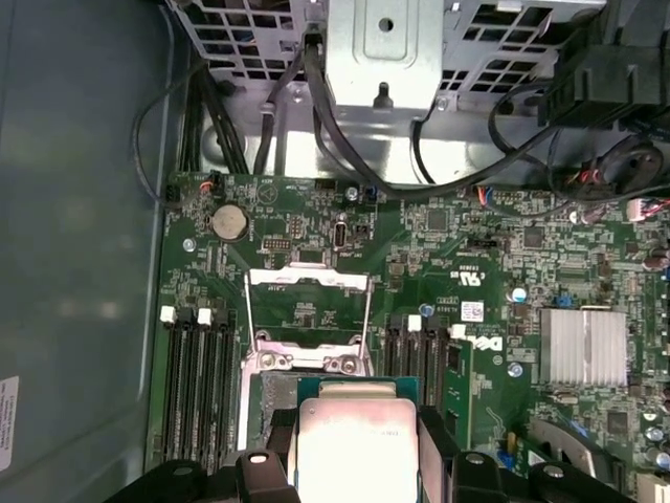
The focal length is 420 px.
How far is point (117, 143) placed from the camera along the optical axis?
0.634 ft

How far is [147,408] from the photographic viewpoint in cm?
23.6

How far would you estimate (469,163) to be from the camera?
266mm

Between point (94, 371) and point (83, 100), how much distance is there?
0.379ft

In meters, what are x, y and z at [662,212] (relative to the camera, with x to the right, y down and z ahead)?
(0.200, -0.026, 0.250)

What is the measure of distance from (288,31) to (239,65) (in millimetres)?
47

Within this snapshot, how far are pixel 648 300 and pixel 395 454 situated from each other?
200mm

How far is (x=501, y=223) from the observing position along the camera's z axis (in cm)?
24.9

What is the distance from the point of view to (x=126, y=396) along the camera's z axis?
21.5 centimetres

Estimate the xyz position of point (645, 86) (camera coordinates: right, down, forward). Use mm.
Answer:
(135, -73, 177)

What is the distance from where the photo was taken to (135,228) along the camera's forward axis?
21.7 centimetres

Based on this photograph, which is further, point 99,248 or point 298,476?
point 99,248

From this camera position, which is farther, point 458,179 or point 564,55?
point 458,179

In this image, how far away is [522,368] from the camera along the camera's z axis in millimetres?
241

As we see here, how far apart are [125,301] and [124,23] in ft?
0.435

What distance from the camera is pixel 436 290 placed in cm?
24.5

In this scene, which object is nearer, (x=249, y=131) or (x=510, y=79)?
(x=510, y=79)
